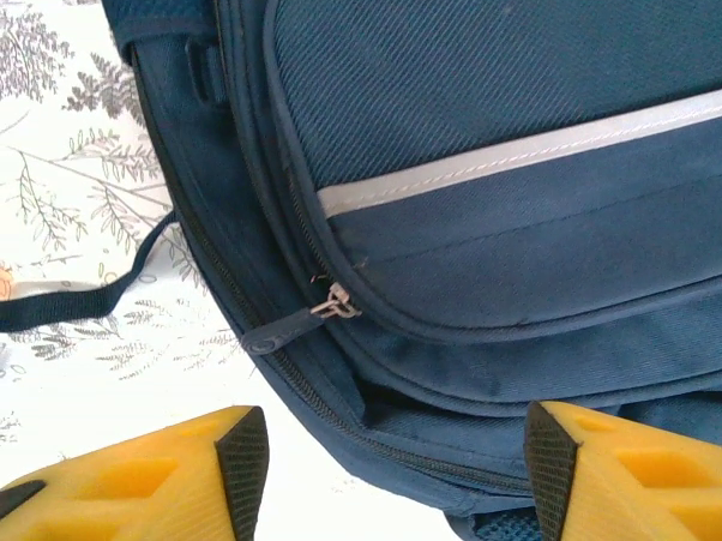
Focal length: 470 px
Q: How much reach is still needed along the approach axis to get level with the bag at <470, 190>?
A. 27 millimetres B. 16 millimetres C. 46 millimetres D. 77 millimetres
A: D. 77 millimetres
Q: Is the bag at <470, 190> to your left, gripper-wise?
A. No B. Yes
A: A. No
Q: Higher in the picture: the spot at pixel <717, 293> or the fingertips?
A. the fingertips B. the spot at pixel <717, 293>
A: B. the spot at pixel <717, 293>
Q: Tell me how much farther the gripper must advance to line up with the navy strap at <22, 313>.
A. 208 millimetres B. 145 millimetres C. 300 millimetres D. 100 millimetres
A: D. 100 millimetres
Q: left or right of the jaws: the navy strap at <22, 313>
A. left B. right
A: A. left
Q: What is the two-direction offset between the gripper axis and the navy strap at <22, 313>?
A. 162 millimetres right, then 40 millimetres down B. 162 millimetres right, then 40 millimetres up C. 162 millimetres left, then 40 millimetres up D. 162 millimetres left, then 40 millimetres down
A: D. 162 millimetres left, then 40 millimetres down
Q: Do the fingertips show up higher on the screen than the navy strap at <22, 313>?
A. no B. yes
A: A. no
